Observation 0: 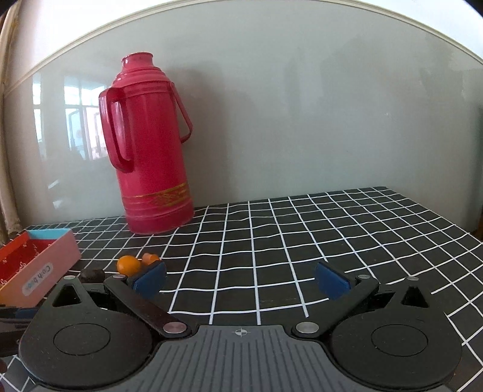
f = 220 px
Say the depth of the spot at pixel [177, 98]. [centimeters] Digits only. 38.9
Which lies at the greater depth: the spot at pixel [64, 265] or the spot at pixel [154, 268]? spot at pixel [64, 265]
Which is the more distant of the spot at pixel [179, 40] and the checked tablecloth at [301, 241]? spot at pixel [179, 40]
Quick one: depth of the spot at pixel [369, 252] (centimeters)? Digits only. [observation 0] 26.9
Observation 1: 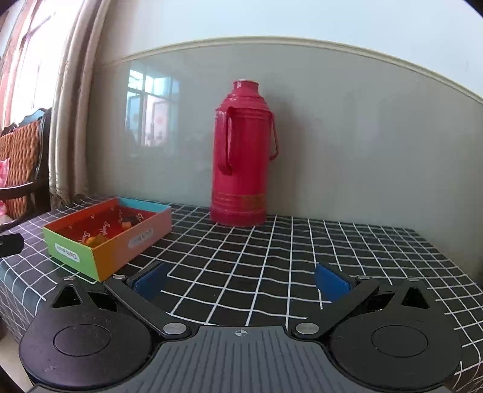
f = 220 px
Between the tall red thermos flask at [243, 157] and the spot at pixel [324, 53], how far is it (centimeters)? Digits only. 42.4
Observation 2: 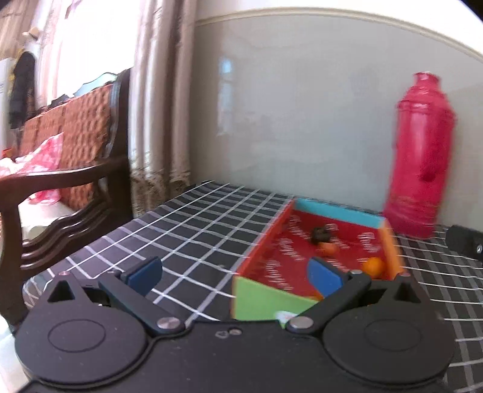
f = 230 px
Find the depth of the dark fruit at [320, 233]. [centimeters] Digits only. 34.0
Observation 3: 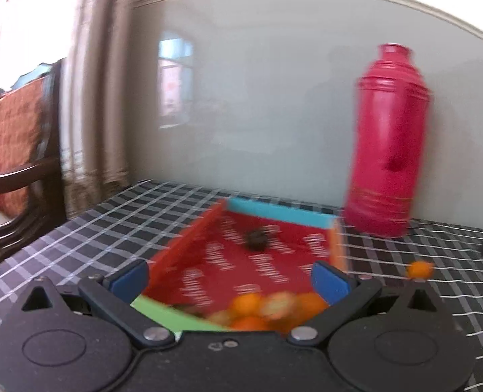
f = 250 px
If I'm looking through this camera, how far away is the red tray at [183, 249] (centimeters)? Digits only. 26.1
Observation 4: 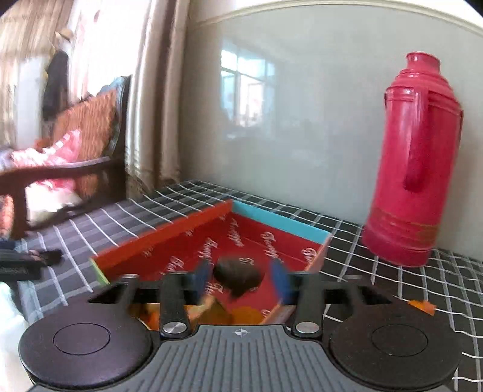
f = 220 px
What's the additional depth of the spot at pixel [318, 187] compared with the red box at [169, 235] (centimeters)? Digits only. 23.4
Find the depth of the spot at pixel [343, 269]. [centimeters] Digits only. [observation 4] 29.5
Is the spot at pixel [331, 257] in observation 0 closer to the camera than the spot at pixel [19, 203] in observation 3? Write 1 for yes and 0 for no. 1
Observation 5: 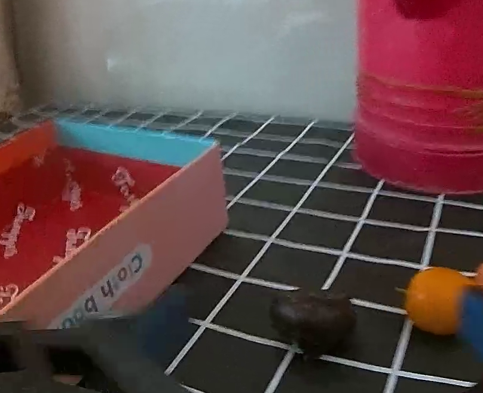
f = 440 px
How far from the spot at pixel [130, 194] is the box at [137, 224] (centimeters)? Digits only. 12.1
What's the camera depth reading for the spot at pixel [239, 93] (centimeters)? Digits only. 51.4
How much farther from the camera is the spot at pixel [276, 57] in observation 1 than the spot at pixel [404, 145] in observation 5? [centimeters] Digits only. 26.2
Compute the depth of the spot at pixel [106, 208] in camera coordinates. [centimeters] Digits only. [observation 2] 66.2
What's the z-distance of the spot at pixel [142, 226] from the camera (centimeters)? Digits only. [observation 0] 40.3
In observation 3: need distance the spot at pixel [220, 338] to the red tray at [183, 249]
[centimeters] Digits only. 21.1
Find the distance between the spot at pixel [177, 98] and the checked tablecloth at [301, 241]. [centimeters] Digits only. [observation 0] 34.1
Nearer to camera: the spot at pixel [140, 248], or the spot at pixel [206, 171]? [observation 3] spot at pixel [140, 248]
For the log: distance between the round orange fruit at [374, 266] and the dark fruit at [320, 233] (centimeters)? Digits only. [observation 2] 11.0
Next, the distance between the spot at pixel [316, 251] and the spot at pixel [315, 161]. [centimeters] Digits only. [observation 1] 28.7
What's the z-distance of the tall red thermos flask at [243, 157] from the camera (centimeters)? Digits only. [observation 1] 50.5
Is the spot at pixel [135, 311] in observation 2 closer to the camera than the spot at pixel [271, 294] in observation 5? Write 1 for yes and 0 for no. 1
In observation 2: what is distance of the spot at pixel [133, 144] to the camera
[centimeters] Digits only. 58.7
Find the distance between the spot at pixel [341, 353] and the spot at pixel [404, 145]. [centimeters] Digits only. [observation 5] 17.1
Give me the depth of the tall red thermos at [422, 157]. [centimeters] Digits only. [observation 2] 31.8
